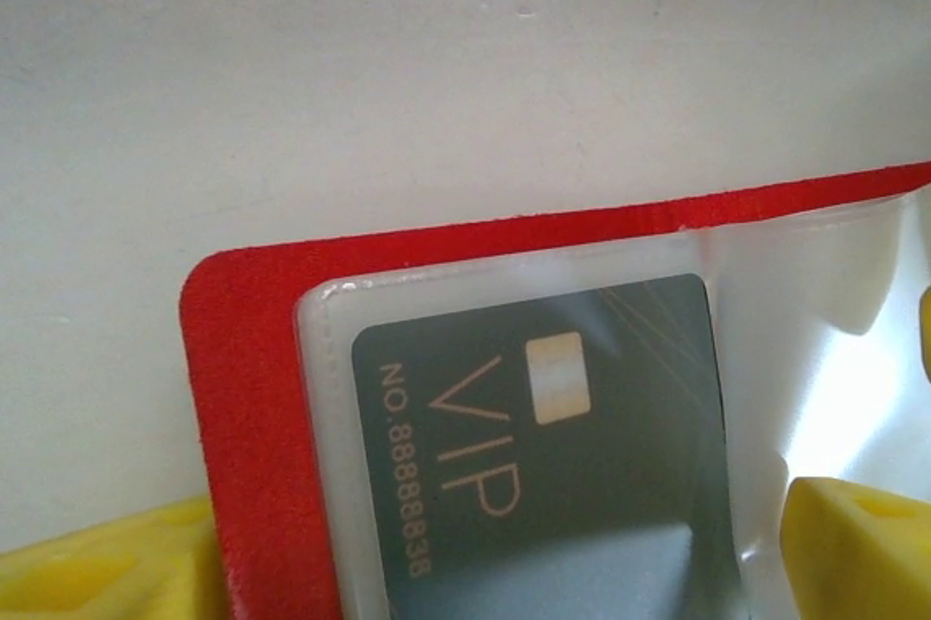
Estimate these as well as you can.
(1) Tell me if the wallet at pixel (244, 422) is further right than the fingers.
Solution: No
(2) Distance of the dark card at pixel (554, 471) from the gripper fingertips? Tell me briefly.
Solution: The dark card at pixel (554, 471) lies roughly 0.6 in from the fingertips.
